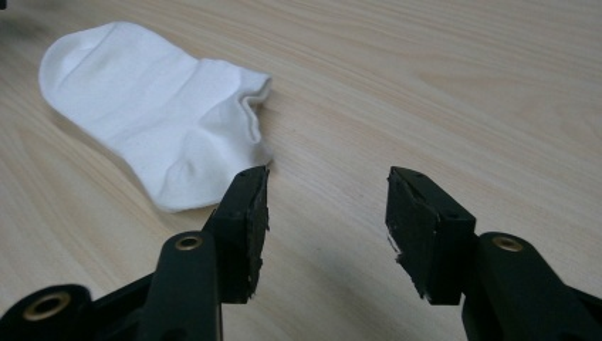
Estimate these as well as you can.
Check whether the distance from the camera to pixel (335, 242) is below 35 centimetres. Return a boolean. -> true
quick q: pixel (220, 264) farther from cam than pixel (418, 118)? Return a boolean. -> false
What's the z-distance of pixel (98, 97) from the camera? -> around 19.2 centimetres
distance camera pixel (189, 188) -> around 15.4 centimetres
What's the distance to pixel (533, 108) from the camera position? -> around 17.3 centimetres
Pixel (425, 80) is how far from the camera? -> around 19.1 centimetres
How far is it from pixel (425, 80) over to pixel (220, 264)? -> around 17.1 centimetres
